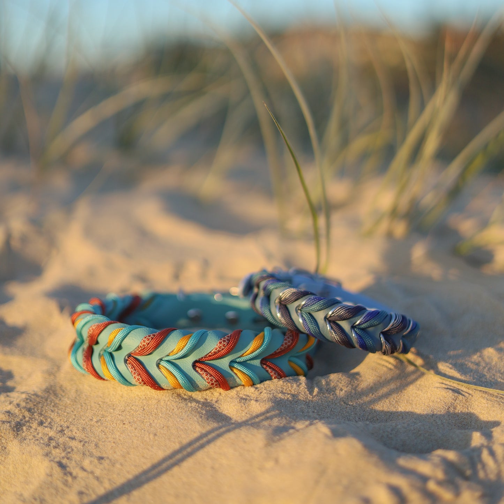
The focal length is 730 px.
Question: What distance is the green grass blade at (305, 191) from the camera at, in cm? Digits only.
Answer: 42.5

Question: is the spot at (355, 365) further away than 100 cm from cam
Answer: no

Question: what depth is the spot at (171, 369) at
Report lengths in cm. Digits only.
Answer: 37.7

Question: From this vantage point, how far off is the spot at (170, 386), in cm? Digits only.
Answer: 38.3

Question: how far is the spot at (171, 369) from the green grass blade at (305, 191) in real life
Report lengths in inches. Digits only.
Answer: 5.1

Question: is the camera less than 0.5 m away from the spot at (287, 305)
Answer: yes

